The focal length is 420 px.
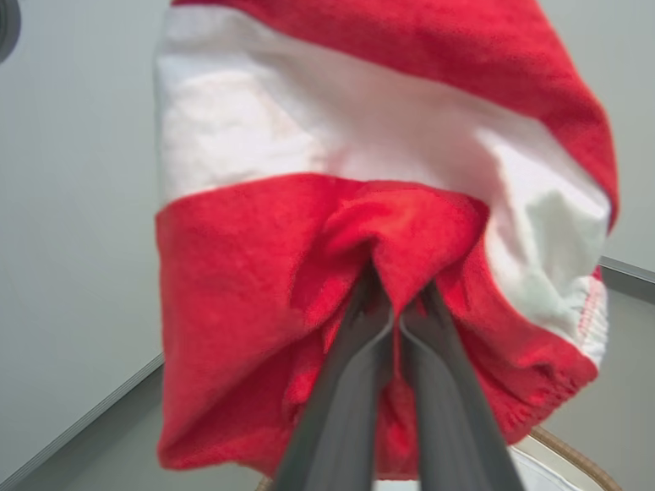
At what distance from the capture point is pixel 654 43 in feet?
1.276

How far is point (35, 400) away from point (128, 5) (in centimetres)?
45.4

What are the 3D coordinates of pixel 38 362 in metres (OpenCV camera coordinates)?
(-0.324, 0.132, 0.507)

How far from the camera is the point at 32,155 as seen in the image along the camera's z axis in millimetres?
431

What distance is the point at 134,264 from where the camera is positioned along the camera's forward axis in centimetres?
54.7

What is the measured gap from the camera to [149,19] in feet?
1.492

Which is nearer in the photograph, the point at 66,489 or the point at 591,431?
the point at 591,431

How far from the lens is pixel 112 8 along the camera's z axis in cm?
43.0

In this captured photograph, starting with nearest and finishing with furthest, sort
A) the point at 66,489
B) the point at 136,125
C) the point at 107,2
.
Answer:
the point at 107,2
the point at 136,125
the point at 66,489

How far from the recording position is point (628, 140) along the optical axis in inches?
18.13

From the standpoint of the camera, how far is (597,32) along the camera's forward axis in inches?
16.55

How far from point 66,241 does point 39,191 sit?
0.202ft

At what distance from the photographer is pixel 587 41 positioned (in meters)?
0.432

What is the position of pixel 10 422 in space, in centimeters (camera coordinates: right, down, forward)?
(-35.6, 20.0, 50.8)

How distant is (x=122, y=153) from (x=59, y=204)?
0.082 m

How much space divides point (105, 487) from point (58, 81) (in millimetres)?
489

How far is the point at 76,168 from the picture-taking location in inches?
18.16

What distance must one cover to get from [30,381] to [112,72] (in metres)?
0.357

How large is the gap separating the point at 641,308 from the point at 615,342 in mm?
93

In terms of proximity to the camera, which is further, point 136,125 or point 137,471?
point 137,471

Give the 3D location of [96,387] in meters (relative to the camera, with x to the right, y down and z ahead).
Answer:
(-0.291, 0.181, 0.568)

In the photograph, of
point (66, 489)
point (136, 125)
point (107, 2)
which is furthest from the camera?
point (66, 489)
